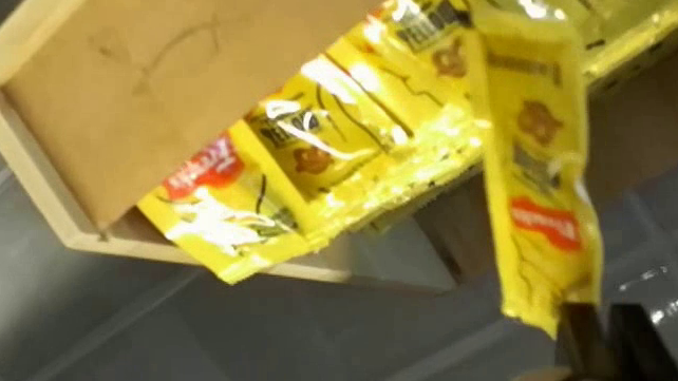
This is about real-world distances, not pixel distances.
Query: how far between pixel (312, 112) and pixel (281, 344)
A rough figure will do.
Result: 0.22 m.
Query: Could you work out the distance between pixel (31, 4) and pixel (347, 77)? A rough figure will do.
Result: 0.07 m.
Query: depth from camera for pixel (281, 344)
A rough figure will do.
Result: 0.40 m.
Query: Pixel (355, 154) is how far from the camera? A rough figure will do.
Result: 0.20 m.
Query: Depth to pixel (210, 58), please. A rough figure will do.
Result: 0.18 m.
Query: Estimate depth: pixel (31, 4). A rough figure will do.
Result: 0.19 m.
